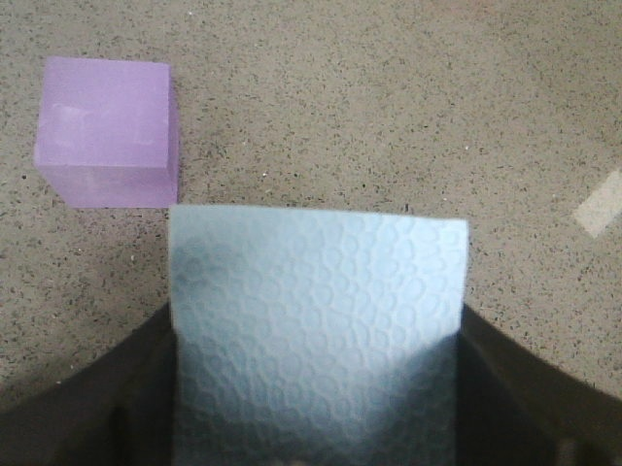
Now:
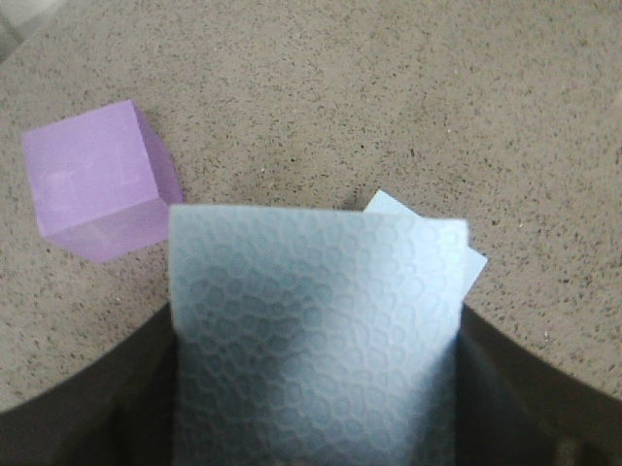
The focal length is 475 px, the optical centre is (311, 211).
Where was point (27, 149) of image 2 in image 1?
[49, 74]
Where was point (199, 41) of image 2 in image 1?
[243, 31]
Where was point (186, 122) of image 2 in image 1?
[205, 103]
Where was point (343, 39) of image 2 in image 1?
[376, 81]
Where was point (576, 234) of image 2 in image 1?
[526, 331]
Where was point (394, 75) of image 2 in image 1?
[411, 130]
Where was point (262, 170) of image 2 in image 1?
[264, 174]
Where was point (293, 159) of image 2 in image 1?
[296, 174]
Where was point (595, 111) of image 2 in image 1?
[573, 227]
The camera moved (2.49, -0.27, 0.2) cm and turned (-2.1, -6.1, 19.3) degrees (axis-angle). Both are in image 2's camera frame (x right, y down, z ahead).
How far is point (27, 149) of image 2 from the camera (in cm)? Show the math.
Same point in image 1: (49, 74)
Lens distortion: small
Without the rotation = (49, 74) rotated by (2.1, 6.1, -19.3) degrees = (78, 145)
Disparity in x = 78 - 27 = 51 px
Pixels from centre = 78 - 311 = -233 px
Depth = (focal length * move right - pixels from centre * move ahead) / disparity = (475 * 2.49 - (-233) * 0.2) / 51 = (1182.75 - (-46.6)) / 51 = 1229.35 / 51 = 24.1 cm
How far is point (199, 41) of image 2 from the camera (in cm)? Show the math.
Same point in image 1: (243, 31)
Lens distortion: small
Without the rotation = (243, 31) rotated by (2.1, 6.1, -19.3) degrees = (234, 39)
Disparity in x = 234 - 199 = 35 px
Pixels from centre = 234 - 311 = -77 px
Depth = (focal length * move right - pixels from centre * move ahead) / disparity = (475 * 2.49 - (-77) * 0.2) / 35 = (1182.75 - (-15.4)) / 35 = 1198.15 / 35 = 34.2 cm
